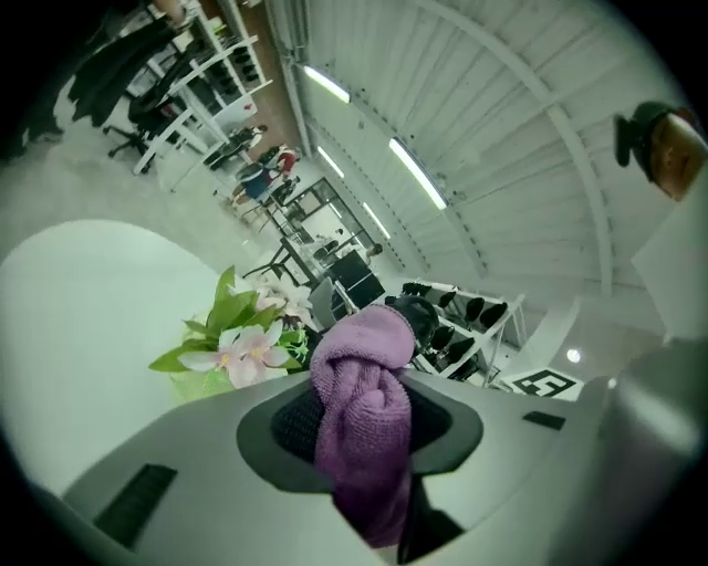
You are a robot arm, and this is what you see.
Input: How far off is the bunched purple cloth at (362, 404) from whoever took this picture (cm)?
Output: 7.2
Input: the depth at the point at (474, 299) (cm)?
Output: 138.6
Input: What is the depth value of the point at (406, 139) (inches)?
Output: 79.4
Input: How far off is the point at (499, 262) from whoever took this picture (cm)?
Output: 206.5
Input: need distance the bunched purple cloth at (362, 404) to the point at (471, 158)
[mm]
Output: 2134
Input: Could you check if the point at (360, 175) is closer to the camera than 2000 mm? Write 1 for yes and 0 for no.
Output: 0
